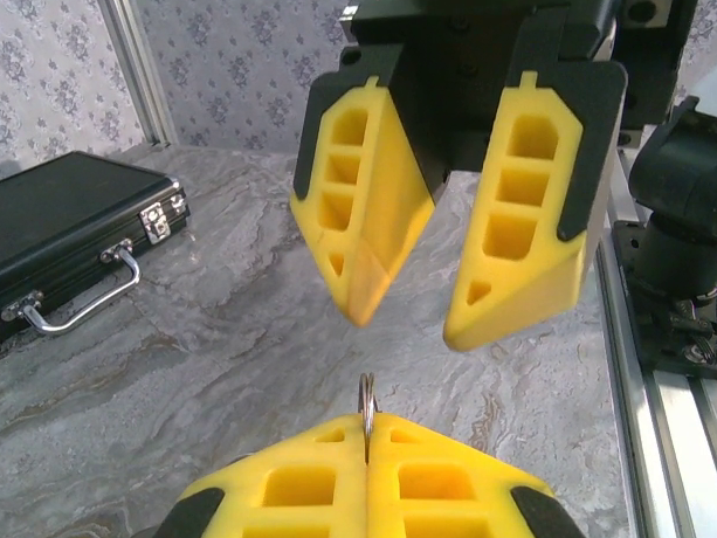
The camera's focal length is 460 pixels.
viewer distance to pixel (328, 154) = 5.0 inches.
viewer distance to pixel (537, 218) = 4.0 inches.
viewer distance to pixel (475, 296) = 4.3 inches.
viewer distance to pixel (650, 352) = 13.2 inches.
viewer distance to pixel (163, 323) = 16.0 inches.
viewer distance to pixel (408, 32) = 5.1 inches.
